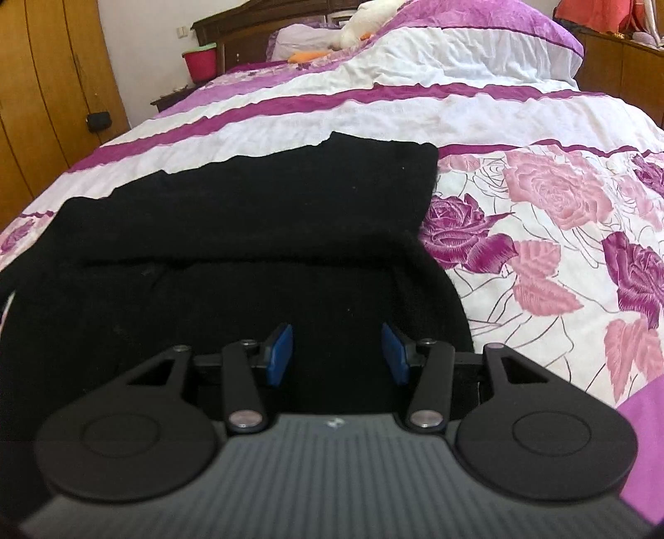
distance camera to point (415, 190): 24 centimetres
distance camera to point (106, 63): 168 centimetres
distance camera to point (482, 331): 15 centimetres
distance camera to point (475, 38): 63 centimetres
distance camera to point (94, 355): 16 centimetres
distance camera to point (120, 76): 186 centimetres
